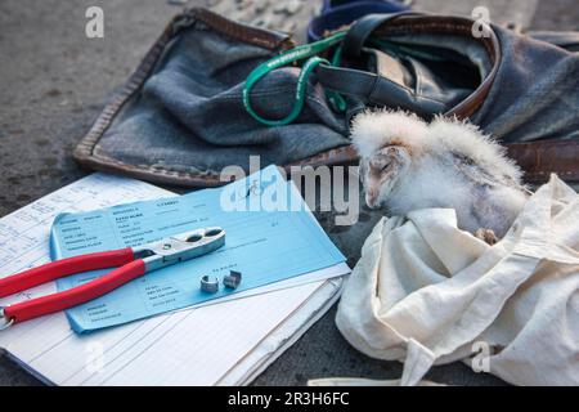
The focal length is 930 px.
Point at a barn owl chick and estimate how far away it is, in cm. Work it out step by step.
Position in the image: (438, 170)
Edge pixels: (351, 135), (523, 204)
Apparent span = √((523 − 351)² + (204 − 135)²) = 185 px
Actual span ≈ 14.7 cm
Distance = focal length × actual span / apparent span = 930 × 14.7 / 185 = 73.9 cm
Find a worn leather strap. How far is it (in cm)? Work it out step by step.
Position in the image: (376, 90)
Edge pixels: (318, 71), (444, 111)
Apparent span = √((444 − 318)² + (111 − 71)²) = 132 px
Actual span ≈ 11.5 cm
Distance = focal length × actual span / apparent span = 930 × 11.5 / 132 = 81.0 cm
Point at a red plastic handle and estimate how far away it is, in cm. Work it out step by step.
Position in the image: (75, 294)
Edge pixels: (7, 318), (144, 268)
Apparent span = √((144 − 7)² + (318 − 268)²) = 146 px
Actual span ≈ 10.3 cm
Distance = focal length × actual span / apparent span = 930 × 10.3 / 146 = 65.6 cm
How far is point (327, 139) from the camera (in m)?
0.806
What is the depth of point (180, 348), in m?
0.646
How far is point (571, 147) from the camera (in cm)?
78.6
